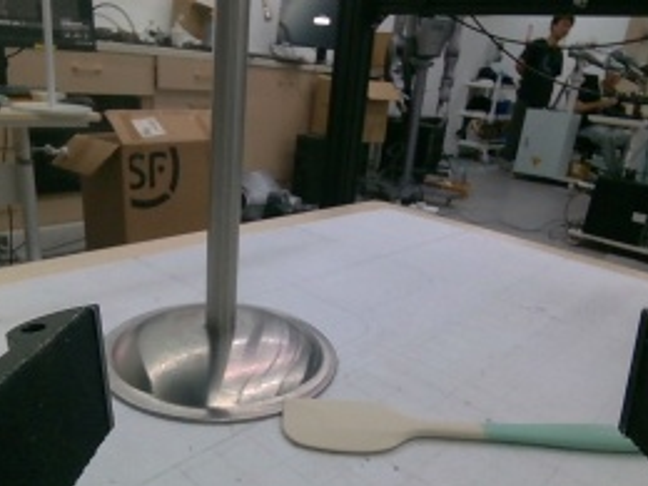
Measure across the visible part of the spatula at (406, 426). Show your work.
Physical span: about 18.4 cm
Edge pixels: (282, 426), (601, 426)
Apparent span = 601 - 282 = 319 px
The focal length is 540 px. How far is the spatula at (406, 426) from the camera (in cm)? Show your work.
Distance = focal length * physical span / apparent span = 540 * 18.4 / 319 = 31.1 cm
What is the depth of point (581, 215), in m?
3.711
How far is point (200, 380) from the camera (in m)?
0.306
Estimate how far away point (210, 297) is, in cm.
32.8
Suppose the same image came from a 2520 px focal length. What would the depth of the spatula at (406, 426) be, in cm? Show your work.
Distance = focal length * physical span / apparent span = 2520 * 18.4 / 319 = 145.4 cm
